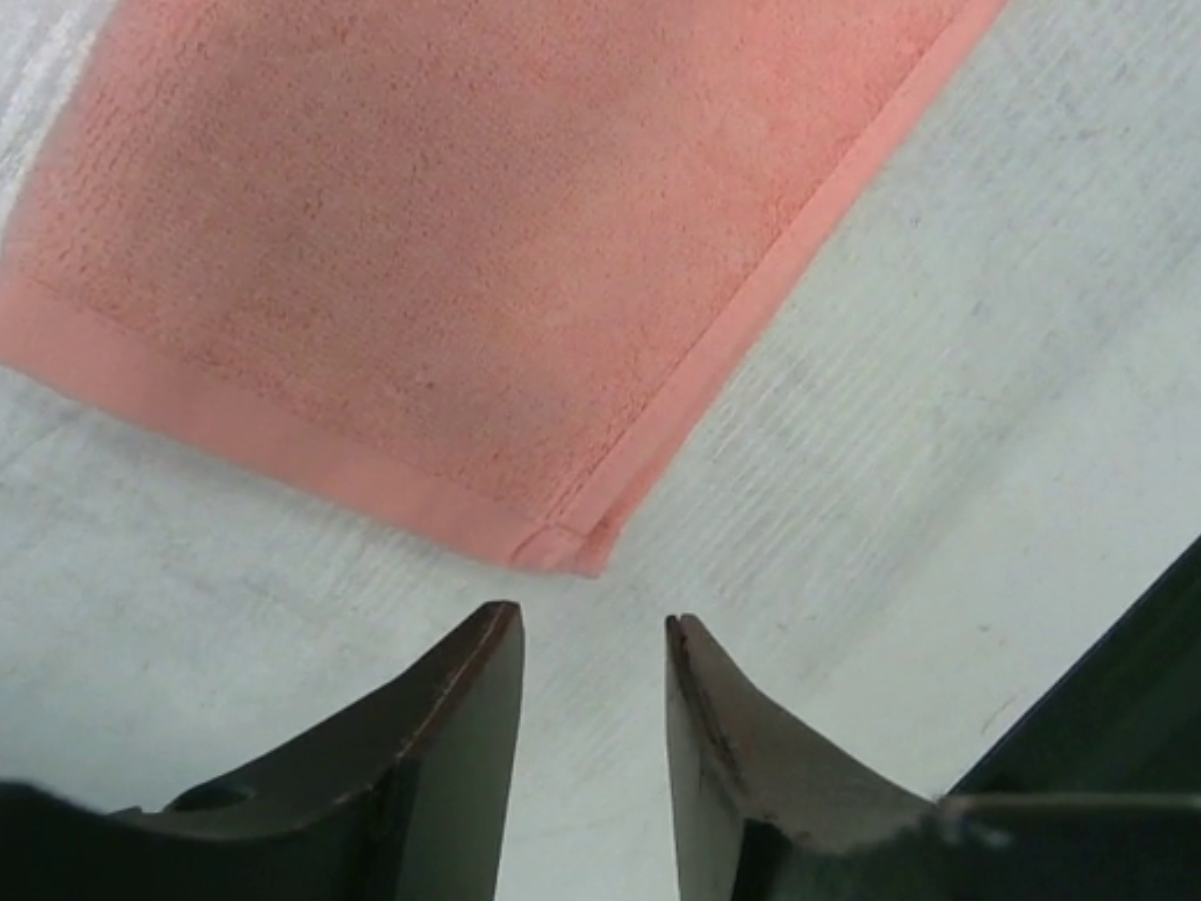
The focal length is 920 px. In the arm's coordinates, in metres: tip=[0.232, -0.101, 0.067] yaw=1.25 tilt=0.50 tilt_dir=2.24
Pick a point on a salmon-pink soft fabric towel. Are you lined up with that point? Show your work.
Salmon-pink soft fabric towel: at (426, 238)
Where the gripper would land: (524, 487)
Gap right in the image ≈ -0.016 m
Gap up in the image ≈ 0.054 m
Image right, in the arm's axes = (cos(yaw), sin(yaw)) = (cos(1.25), sin(1.25)) = (0.315, 0.949)
Image up, in the arm's axes = (-sin(yaw), cos(yaw)) = (-0.949, 0.315)
Move = gap right × image right + gap up × image up = -0.016 × (0.315, 0.949) + 0.054 × (-0.949, 0.315) = (-0.056, 0.002) m
Target = tip + move = (0.232, -0.101) + (-0.056, 0.002) = (0.176, -0.099) m
Distance to move = √((-0.056)² + 0.002²) = 0.056 m
Lined up (within 0.02 m)? 0.056 ≥ 0.02, so no
